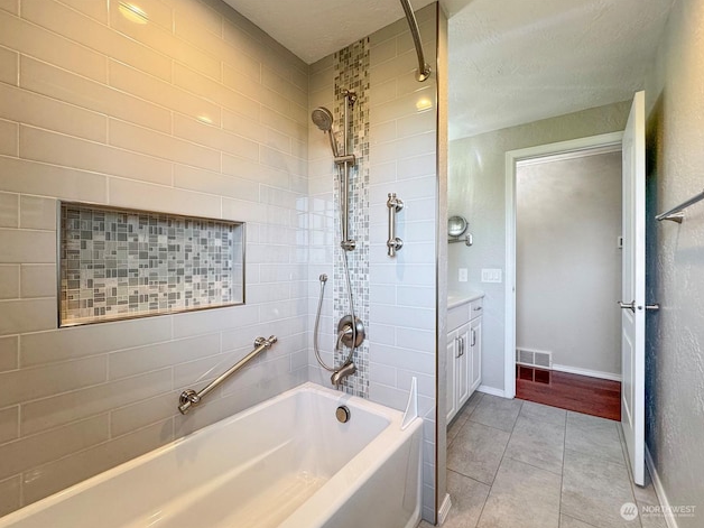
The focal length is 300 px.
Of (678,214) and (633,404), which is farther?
(633,404)

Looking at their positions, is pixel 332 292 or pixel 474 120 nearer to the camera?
pixel 332 292

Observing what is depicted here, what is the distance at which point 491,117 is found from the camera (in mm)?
2530

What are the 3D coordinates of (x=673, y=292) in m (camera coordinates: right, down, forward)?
(1.53, 0.13, 1.42)

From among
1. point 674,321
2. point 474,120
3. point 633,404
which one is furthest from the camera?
point 474,120

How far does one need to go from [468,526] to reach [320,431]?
2.72ft

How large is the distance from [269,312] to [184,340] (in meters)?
0.46

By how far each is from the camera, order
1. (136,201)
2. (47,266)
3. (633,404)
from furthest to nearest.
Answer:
(633,404), (136,201), (47,266)

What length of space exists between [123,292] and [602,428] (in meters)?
3.13

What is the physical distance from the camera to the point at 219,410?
1396 millimetres

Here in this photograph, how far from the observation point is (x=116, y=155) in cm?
107

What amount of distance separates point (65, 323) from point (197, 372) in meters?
0.52

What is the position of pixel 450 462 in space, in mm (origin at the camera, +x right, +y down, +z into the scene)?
(609, 1231, 1841)

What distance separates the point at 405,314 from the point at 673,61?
5.90 feet

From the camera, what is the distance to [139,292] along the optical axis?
123 cm

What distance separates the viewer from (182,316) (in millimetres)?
1278

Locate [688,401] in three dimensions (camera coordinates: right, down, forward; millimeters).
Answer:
(1401, 573, 1241)

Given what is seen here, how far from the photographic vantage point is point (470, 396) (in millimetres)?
2551

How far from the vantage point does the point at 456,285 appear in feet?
9.57

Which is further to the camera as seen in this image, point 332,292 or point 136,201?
point 332,292

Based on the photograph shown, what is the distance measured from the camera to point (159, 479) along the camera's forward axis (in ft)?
3.83

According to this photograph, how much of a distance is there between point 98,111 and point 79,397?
0.99m

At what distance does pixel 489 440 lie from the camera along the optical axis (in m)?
2.06
